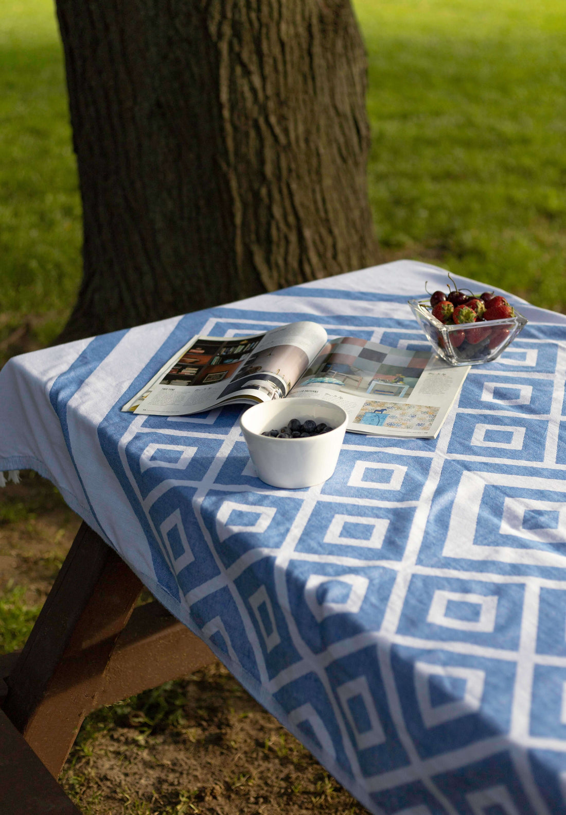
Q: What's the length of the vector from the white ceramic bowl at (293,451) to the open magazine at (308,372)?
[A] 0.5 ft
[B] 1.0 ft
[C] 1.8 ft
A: [B]
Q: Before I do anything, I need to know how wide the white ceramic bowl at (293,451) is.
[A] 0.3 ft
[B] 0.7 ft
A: [A]
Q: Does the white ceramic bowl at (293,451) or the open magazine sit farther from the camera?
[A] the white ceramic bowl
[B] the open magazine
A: [B]
